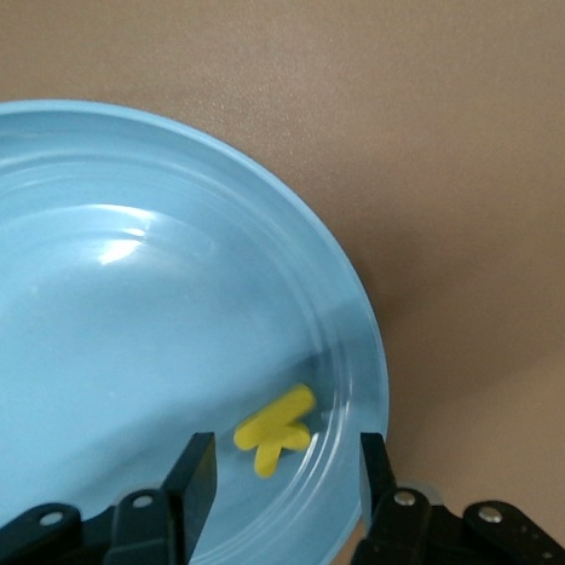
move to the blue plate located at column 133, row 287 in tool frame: 5 centimeters left, 6 centimeters up, 0 centimeters forward.
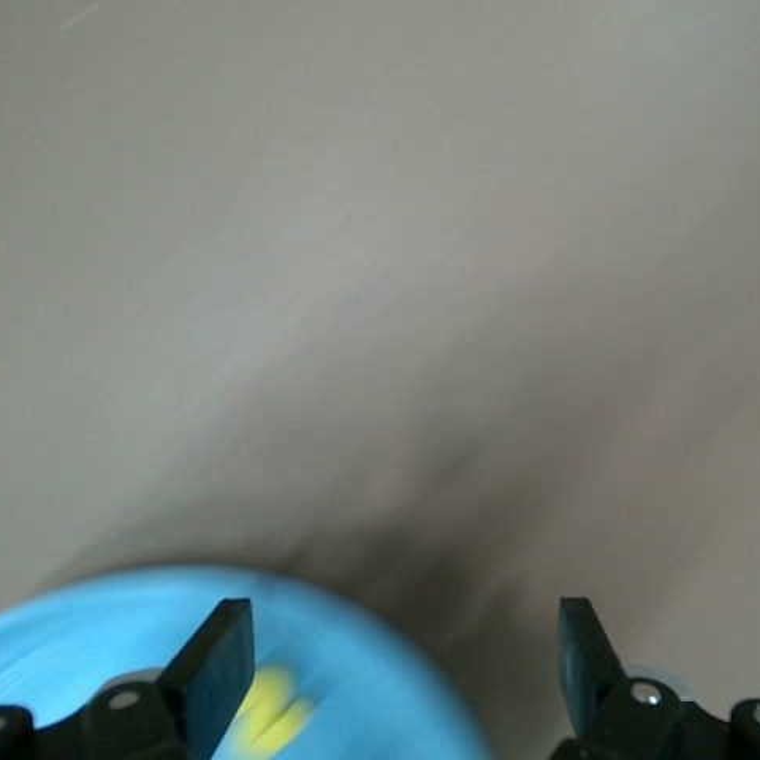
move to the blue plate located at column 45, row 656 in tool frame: 11 centimeters left, 2 centimeters down, 1 centimeter forward.
